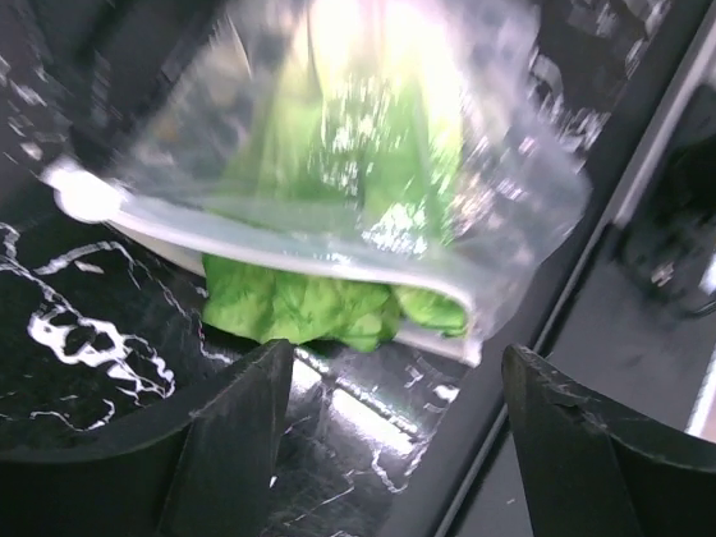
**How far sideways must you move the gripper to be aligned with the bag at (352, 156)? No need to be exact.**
Left: 2cm

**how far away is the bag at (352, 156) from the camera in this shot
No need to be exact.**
Approx. 20cm

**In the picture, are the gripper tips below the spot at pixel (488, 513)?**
No

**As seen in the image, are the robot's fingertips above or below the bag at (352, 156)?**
Below

